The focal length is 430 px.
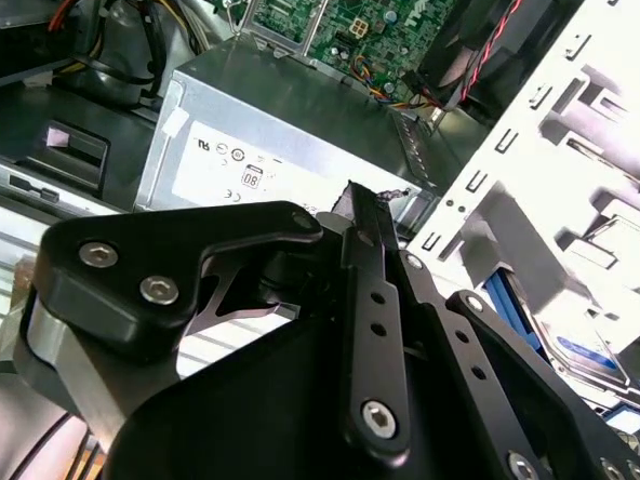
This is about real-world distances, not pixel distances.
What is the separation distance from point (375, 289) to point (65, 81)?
0.343 metres

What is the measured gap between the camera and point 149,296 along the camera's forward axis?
0.072 metres

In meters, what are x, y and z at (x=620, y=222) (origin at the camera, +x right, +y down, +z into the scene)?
(0.268, -0.016, 0.374)

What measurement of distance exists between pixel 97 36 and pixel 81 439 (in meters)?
0.382

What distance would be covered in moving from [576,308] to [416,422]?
0.796 ft

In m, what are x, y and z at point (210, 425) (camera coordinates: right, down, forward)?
(-0.016, 0.026, 0.061)

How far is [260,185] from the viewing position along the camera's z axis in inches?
8.66

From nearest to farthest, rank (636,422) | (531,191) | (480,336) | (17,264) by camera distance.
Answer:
(480,336), (636,422), (531,191), (17,264)

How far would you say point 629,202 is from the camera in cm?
37.5

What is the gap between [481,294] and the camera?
1.297ft

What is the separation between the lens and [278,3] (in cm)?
29.6

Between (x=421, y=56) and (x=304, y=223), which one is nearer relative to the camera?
(x=304, y=223)

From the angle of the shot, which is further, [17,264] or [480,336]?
[17,264]

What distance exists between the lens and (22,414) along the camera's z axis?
39.6cm

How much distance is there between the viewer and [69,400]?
3.23 inches

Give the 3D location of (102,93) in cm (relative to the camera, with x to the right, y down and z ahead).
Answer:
(-17.5, -11.8, 34.3)

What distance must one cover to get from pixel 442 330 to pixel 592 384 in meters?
0.273

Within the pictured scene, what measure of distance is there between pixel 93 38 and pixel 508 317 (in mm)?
384

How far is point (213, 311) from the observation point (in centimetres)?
9.9

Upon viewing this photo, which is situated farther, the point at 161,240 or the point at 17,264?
the point at 17,264

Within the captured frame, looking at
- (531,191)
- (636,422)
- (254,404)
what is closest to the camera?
(254,404)

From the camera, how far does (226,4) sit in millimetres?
299

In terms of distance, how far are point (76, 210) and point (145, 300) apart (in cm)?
18.2
